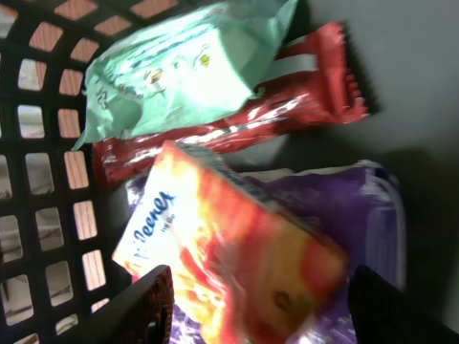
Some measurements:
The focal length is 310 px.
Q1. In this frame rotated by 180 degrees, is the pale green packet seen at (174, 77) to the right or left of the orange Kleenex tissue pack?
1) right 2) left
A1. 1) right

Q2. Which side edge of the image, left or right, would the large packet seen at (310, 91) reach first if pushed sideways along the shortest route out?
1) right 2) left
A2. 1) right

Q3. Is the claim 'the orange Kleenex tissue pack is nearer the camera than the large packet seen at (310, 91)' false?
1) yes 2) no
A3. 2) no

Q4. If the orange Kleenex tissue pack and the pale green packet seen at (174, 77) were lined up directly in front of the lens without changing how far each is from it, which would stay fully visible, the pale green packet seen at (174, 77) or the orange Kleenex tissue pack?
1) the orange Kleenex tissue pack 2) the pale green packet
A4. 1) the orange Kleenex tissue pack

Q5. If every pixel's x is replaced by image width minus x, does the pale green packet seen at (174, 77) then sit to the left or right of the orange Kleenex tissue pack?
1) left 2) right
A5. 2) right

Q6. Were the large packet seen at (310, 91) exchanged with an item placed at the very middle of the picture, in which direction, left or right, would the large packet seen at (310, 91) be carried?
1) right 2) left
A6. 2) left

